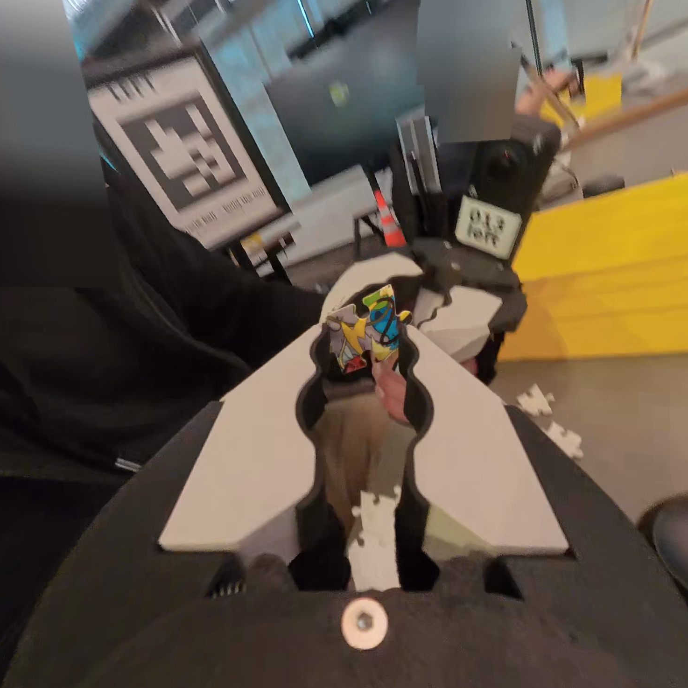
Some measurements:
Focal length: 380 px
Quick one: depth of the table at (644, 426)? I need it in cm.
27.7 cm or so.
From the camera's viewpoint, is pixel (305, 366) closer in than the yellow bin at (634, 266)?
Yes
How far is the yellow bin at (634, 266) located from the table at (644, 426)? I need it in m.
Best guess: 0.130 m.
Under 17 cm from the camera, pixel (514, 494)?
Yes
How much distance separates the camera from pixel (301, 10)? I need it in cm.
The depth is 426.0 cm.
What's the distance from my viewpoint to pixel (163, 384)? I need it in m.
0.300 m.
